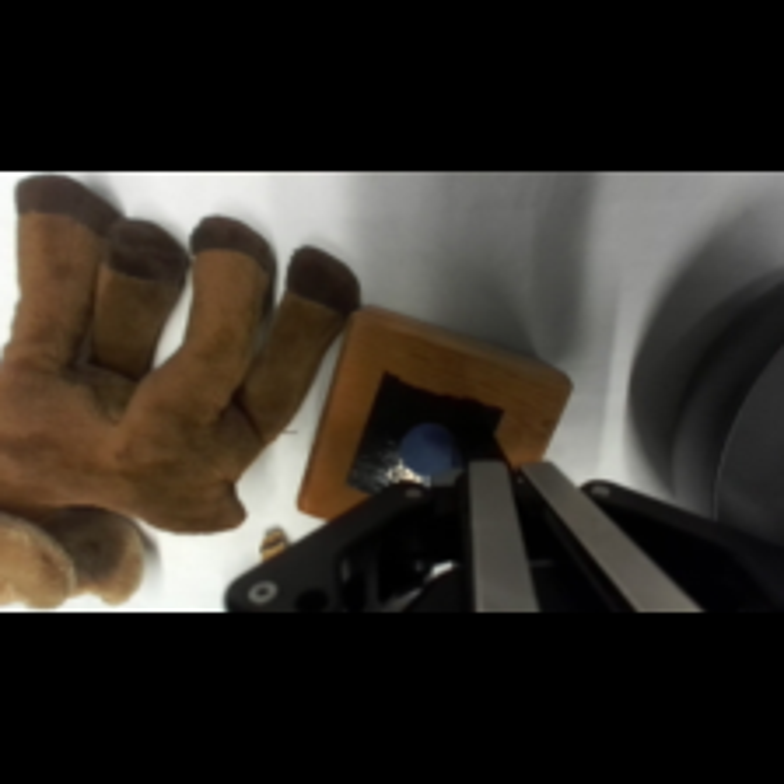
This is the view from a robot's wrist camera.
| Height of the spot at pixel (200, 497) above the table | 5.6 cm |
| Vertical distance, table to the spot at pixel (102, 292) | 2.2 cm |
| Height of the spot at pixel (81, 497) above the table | 5.4 cm |
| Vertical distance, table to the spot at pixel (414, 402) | 3.9 cm |
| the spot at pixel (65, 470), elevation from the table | 5.7 cm |
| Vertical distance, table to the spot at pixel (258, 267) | 2.1 cm |
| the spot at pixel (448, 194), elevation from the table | 0.0 cm |
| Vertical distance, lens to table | 20.0 cm |
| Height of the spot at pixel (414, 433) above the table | 3.8 cm |
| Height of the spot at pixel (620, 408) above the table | 0.0 cm |
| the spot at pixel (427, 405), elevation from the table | 3.9 cm |
